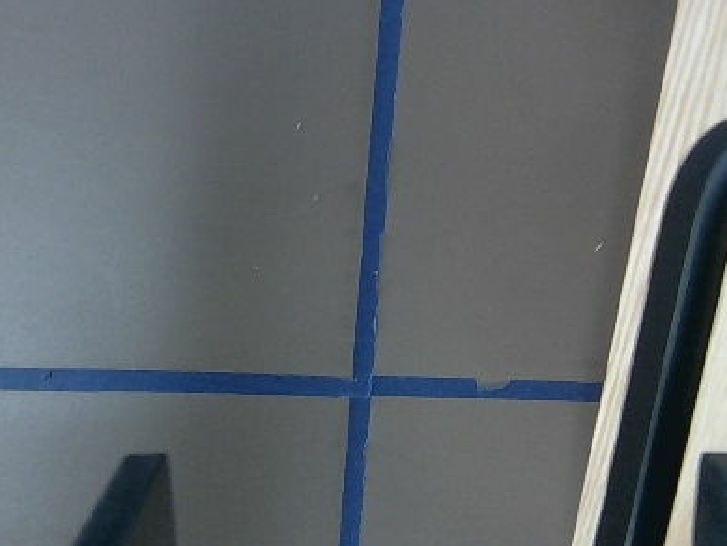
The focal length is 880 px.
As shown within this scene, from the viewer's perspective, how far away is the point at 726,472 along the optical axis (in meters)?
0.13

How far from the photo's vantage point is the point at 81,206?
368 mm

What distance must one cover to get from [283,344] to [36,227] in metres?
0.12

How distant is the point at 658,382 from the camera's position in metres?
0.14

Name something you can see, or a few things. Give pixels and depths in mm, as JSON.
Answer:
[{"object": "bar", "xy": [669, 382], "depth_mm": 135}]

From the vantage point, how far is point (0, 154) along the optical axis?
0.36 meters

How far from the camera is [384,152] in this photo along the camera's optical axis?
0.38 metres

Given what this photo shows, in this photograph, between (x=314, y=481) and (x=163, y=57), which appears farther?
(x=314, y=481)

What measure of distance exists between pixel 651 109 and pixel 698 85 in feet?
0.44

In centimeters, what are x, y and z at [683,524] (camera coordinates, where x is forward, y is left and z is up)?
(21.9, -8.0, -6.3)

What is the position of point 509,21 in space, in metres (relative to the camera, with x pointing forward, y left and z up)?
(0.372, -0.062, 0.108)

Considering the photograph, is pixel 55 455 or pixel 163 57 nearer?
pixel 163 57

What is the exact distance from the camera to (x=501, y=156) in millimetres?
384

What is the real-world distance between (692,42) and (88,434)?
11.42 inches

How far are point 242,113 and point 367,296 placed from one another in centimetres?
9.6

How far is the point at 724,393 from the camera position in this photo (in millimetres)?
213

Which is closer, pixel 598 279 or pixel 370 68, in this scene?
pixel 370 68

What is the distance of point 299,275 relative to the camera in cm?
38.4
